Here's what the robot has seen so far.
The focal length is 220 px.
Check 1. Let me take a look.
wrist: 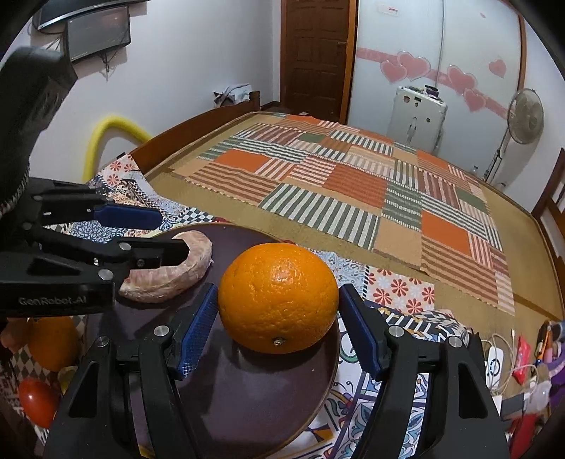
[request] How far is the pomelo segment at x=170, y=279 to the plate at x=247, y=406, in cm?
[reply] ~10.4 cm
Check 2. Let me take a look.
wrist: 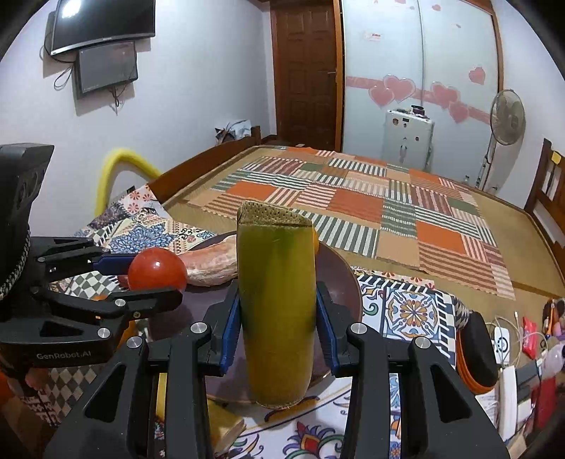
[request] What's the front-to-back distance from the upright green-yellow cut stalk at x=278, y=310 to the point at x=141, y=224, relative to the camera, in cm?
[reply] ~25.1 cm
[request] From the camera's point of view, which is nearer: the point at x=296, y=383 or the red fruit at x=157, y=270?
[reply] the point at x=296, y=383
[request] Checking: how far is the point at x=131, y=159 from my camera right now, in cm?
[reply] ~108.0 cm
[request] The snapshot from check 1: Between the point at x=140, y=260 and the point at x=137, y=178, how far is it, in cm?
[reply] ~61.3 cm
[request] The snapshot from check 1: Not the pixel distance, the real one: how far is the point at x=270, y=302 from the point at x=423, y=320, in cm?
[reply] ~15.2 cm
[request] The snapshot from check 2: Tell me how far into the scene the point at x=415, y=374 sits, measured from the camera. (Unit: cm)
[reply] ~5.0 cm
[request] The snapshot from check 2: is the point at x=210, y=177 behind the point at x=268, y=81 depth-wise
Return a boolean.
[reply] false
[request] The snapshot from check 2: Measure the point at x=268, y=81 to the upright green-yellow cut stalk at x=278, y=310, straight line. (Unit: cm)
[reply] ~291.2 cm
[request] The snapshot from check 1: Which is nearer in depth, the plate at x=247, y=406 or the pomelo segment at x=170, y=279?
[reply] the plate
